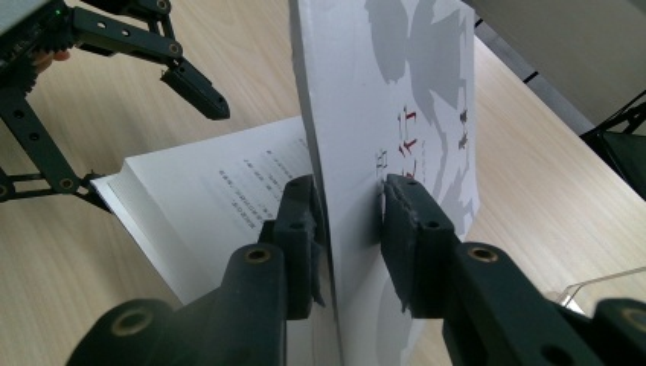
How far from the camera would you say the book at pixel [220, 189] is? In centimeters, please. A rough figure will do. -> about 17 cm
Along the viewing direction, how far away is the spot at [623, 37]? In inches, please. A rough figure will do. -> about 40 in
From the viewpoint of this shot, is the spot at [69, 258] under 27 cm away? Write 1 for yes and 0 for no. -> 1
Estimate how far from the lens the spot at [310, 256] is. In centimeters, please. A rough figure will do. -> about 8 cm
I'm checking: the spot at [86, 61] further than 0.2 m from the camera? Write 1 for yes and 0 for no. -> 1
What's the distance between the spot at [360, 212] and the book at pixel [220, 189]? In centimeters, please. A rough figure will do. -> about 10 cm
